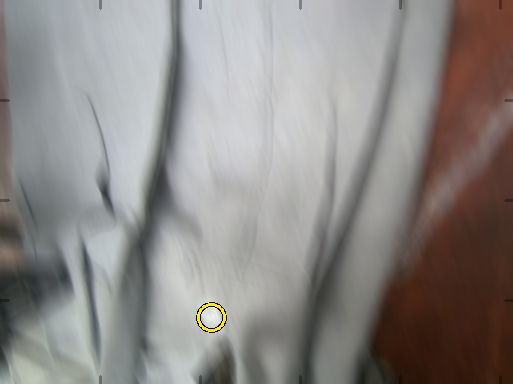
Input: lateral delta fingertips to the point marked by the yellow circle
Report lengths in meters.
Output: 0.035m to the left
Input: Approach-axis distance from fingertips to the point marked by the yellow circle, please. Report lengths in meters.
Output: 0.019m
